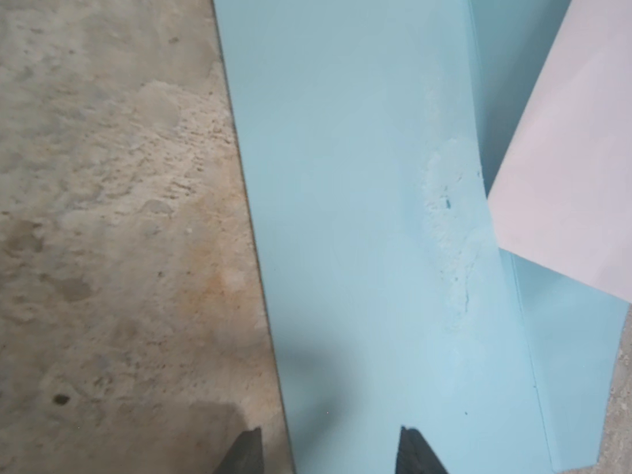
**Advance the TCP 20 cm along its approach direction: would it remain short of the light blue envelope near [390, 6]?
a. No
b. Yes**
a.

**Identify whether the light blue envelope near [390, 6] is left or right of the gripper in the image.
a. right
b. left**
a.

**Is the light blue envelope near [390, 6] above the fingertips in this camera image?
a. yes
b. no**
a.

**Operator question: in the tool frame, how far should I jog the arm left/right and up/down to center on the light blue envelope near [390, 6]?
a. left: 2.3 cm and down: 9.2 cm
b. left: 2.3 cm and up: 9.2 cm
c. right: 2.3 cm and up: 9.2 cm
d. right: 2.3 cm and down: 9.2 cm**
c.

